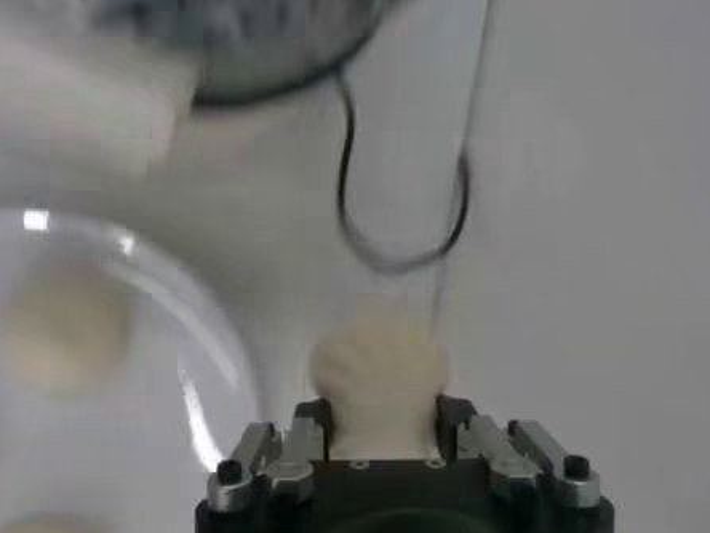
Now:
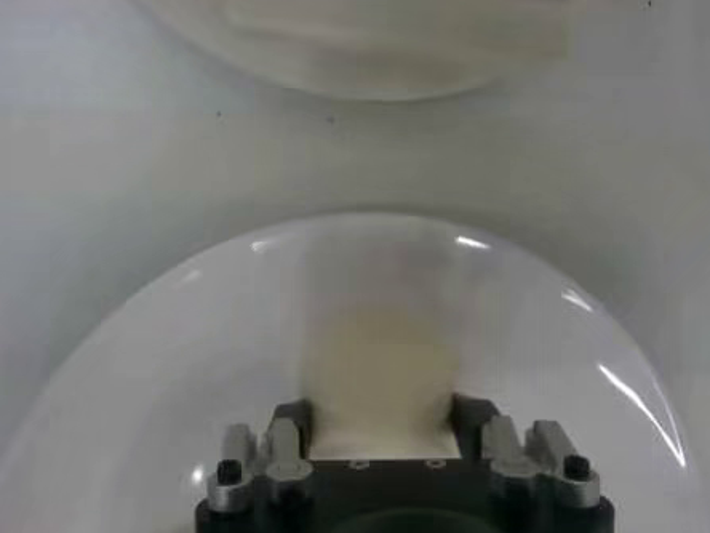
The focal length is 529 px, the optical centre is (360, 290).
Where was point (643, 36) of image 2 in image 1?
[307, 158]
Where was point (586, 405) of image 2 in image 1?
[205, 366]
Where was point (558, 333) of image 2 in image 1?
[195, 317]
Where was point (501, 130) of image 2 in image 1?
[200, 189]
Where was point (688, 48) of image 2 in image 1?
[334, 173]
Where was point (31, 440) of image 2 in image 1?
out of view
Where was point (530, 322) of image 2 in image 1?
[179, 307]
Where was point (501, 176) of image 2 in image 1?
[192, 217]
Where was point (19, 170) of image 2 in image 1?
out of view
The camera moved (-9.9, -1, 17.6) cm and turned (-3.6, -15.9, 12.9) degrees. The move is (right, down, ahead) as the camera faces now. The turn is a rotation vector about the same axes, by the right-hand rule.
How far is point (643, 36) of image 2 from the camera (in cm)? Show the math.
Match in image 1: (307, 158)
Lens distortion: small
Corrected for the turn = (307, 158) rotated by (3.6, 15.9, -12.9) degrees = (421, 121)
Shift in x = 421 - 643 = -222 px
Pixels from centre = 421 - 360 = 61 px
Depth = (focal length × move right - pixels from centre × move ahead) / shift = (529 × (-9.9) - 61 × 17.6) / (-222) = (-5237.1 - 1073.6) / (-222) = -6310.7 / (-222) = 28.4 cm
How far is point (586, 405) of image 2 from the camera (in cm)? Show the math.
Match in image 1: (205, 366)
Lens distortion: small
Corrected for the turn = (205, 366) rotated by (3.6, 15.9, -12.9) degrees = (372, 345)
Shift in x = 372 - 586 = -214 px
Pixels from centre = 372 - 360 = 12 px
Depth = (focal length × move right - pixels from centre × move ahead) / shift = (529 × (-9.9) - 12 × 17.6) / (-214) = (-5237.1 - 211.2) / (-214) = -5448.3 / (-214) = 25.5 cm
